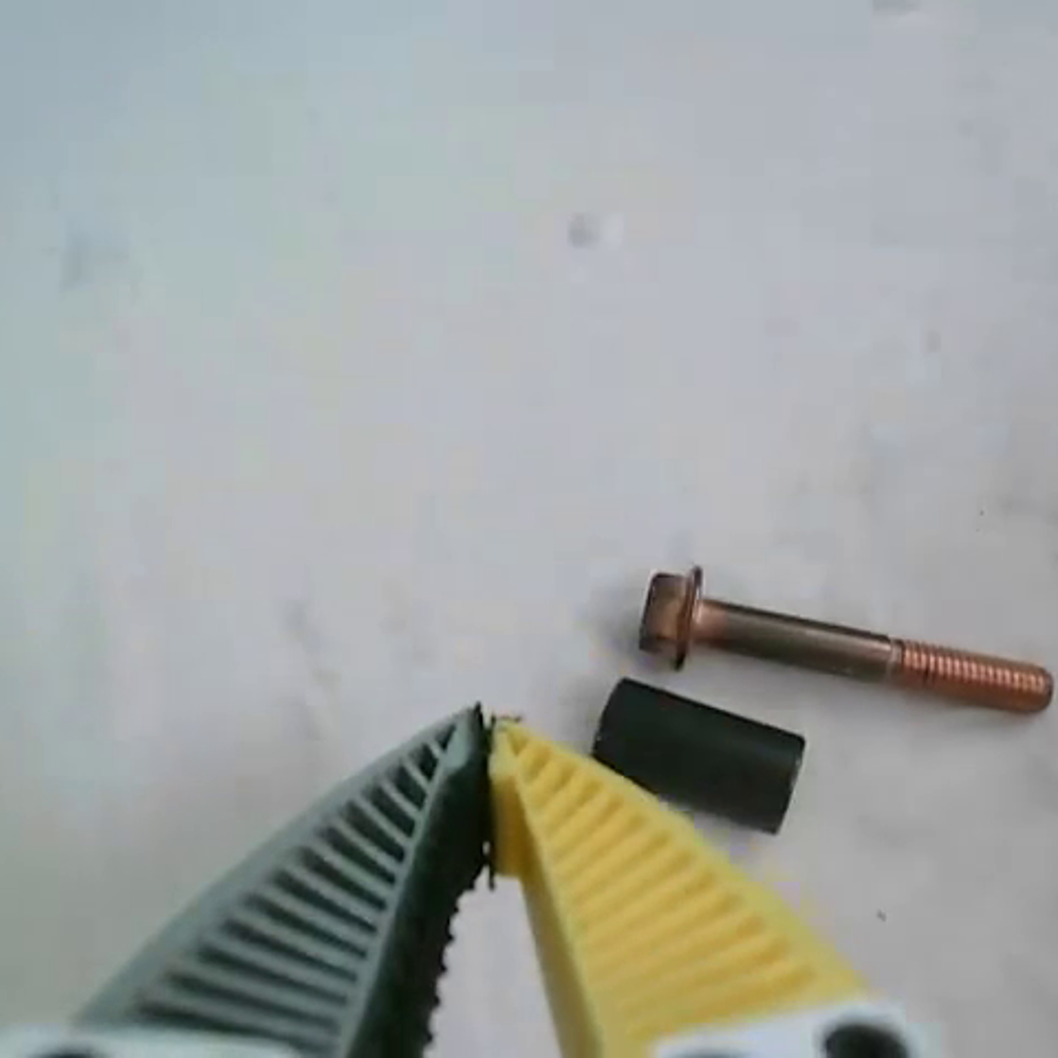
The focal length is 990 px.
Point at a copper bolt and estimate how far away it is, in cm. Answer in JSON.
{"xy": [845, 649], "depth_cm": 18.1}
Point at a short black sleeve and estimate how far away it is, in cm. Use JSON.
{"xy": [702, 757], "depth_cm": 17.1}
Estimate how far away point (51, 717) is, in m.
0.203
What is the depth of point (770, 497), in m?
0.207
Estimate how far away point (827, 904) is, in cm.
16.5
